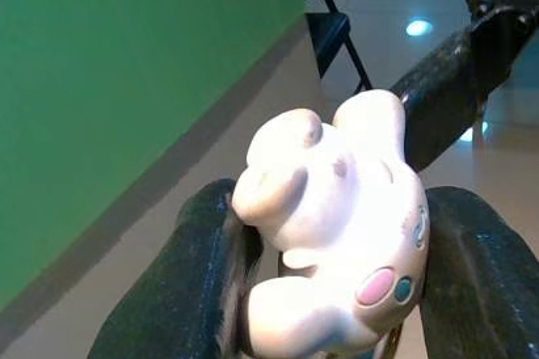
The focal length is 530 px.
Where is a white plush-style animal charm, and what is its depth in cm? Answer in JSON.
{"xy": [335, 228], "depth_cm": 8.4}
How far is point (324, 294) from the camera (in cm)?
7.6
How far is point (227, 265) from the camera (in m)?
0.08
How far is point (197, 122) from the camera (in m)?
0.67
